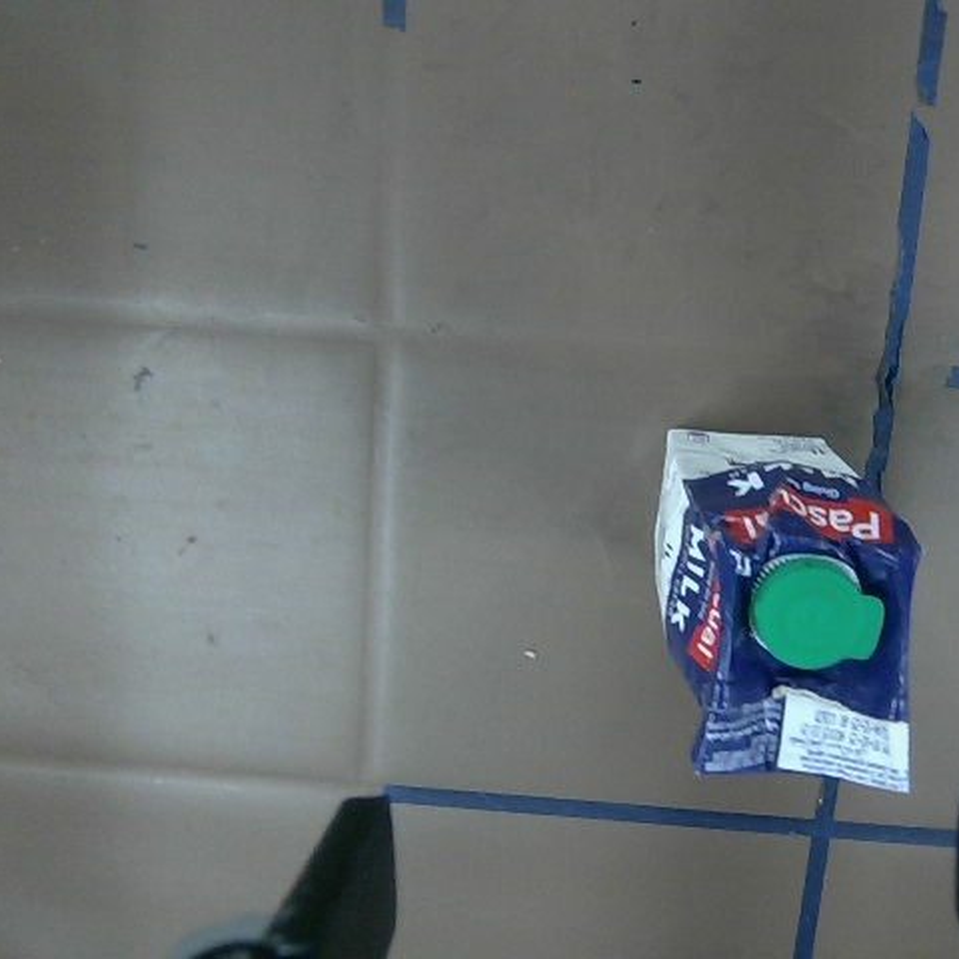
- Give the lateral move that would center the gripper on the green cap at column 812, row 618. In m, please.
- Around 0.046 m right.
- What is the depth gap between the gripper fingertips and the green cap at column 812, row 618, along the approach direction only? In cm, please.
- That'd be 10.0 cm.
